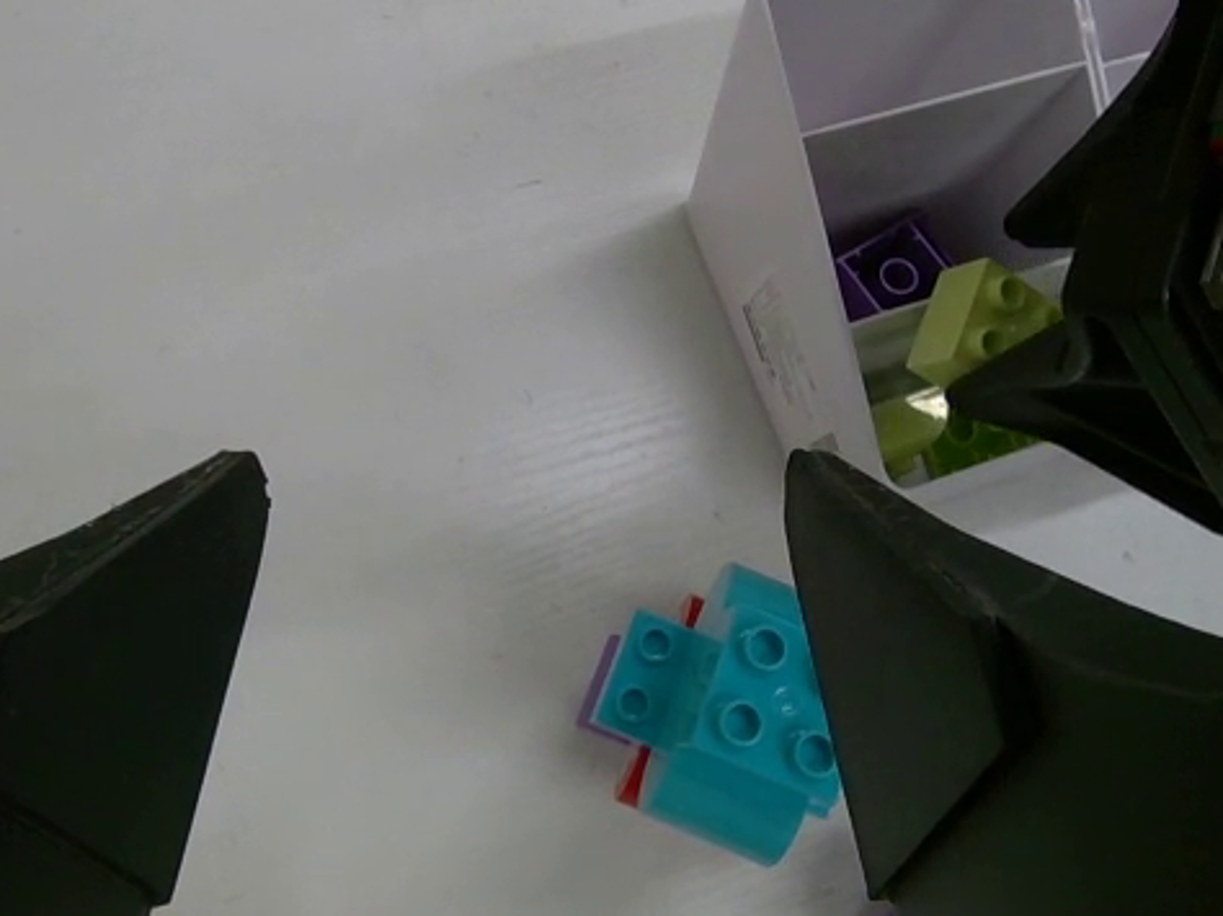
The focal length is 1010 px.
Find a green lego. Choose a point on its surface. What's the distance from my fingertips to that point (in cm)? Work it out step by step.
Where the fingertips would meet: pixel (517, 473), depth ≈ 14.9 cm
Green lego: pixel (981, 308), depth ≈ 26.5 cm
Forward = object depth - fingertip depth = 26.5 - 14.9 = 11.6 cm
Right of the fingertips ≈ 11.8 cm
Down from the fingertips ≈ -3.1 cm
Distance = √(forward² + right² + down²) = √(11.6² + 11.8² + (-3.1)²) = 16.8 cm
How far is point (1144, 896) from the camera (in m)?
0.062
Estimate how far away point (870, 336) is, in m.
0.293
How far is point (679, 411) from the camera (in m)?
0.368
